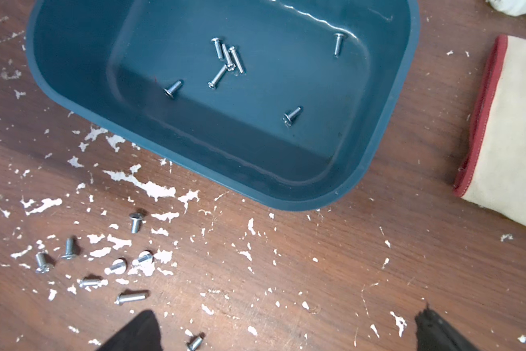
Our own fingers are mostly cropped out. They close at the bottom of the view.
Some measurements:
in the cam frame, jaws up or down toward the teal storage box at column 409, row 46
Up.

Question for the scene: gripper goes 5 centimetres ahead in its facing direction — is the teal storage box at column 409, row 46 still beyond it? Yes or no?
Yes.

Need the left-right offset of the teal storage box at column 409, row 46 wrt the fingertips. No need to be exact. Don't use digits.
Right by seven centimetres.

